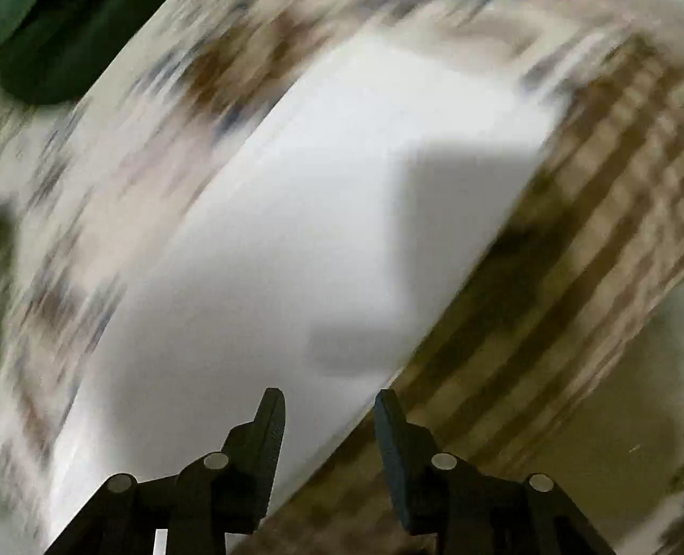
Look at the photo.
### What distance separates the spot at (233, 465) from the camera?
0.068 m

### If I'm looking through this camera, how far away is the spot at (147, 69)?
0.300 m

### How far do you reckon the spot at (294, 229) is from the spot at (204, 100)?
0.172 m

